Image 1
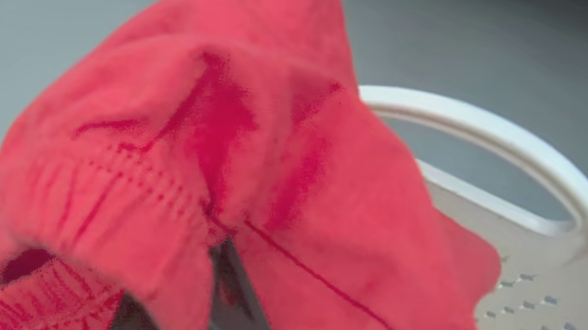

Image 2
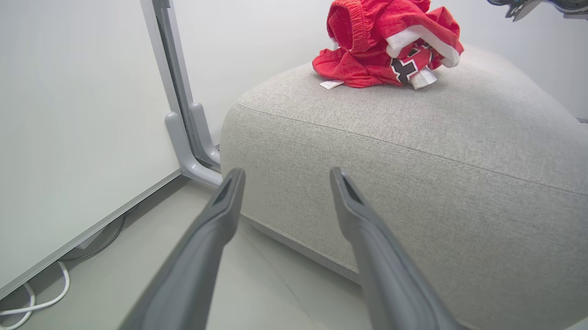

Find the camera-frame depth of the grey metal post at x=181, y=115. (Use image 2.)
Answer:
60.4 centimetres
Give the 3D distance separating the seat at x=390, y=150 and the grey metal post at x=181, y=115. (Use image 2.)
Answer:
55.5 centimetres
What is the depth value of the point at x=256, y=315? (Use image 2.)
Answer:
40.4 centimetres
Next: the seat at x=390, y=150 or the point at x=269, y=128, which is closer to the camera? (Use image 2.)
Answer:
The seat at x=390, y=150
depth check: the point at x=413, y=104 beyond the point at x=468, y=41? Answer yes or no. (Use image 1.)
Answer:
No
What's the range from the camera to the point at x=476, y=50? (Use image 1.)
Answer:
39.8 centimetres
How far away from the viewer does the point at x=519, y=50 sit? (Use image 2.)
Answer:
88.6 centimetres
